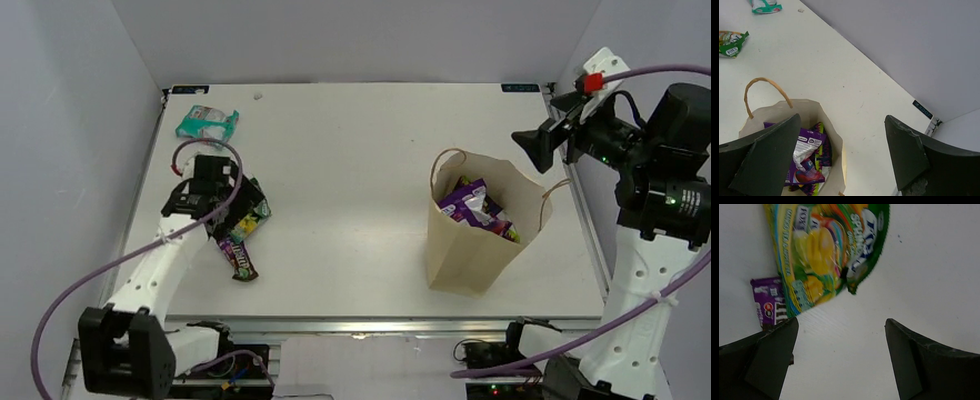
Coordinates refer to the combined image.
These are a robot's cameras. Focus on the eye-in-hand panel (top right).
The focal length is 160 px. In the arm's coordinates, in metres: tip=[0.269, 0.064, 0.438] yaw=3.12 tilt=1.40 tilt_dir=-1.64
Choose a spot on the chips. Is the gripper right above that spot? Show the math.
Chips: at (807, 153)
Spot straight below the gripper: (815, 162)
Offset right in the image: about -0.025 m
Offset up in the image: about 0.010 m
Image right, in the arm's axes = (cos(yaw), sin(yaw)) = (cos(3.12), sin(3.12)) = (-1.000, 0.022)
Image up, in the arm's axes = (-sin(yaw), cos(yaw)) = (-0.022, -1.000)
Move = offset right * image right + offset up * image up = -0.025 * (-1.000, 0.022) + 0.010 * (-0.022, -1.000) = (0.025, -0.011) m
Goal = tip + move = (0.269, 0.064) + (0.025, -0.011) = (0.294, 0.053) m
Length of the move = sqrt(0.025^2 + (-0.011)^2) = 0.027 m
Lined up (within 0.02 m)? 0.027 >= 0.02, so no
